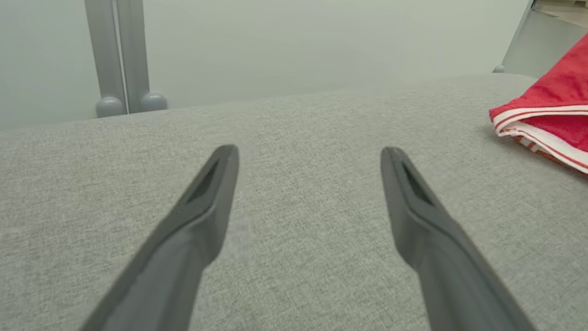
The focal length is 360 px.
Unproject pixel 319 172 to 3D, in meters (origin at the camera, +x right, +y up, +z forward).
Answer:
(0.019, -0.005, 0.259)

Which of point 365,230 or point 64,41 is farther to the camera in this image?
point 64,41

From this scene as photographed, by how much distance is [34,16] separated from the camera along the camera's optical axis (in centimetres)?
46.0

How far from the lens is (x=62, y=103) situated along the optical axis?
1.776ft

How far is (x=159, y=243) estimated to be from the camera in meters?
0.073

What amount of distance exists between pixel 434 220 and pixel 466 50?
101.1 cm

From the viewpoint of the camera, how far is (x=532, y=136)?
309 millimetres

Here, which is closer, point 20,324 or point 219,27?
point 20,324

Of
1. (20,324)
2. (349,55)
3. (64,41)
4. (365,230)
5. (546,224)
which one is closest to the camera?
(20,324)

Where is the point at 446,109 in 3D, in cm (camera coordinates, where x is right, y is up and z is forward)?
(17.4, 6.4, 40.0)

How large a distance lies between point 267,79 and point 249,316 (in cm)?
57.6

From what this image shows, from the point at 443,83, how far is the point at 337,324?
421 millimetres

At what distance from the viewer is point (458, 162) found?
30.0 cm

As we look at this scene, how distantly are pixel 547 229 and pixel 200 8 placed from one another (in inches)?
21.12

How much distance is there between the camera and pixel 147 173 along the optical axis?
9.21 inches

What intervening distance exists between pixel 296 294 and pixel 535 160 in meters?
0.271

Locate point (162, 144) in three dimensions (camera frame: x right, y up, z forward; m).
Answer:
(-0.098, 0.016, 0.267)

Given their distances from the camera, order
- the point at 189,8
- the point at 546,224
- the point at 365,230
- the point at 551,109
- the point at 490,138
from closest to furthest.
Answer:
1. the point at 365,230
2. the point at 546,224
3. the point at 551,109
4. the point at 490,138
5. the point at 189,8

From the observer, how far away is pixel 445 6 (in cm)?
80.5

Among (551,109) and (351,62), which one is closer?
(551,109)

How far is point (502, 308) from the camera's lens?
6.2cm

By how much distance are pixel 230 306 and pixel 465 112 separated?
13.67 inches

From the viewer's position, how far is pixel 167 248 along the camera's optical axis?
0.236 feet
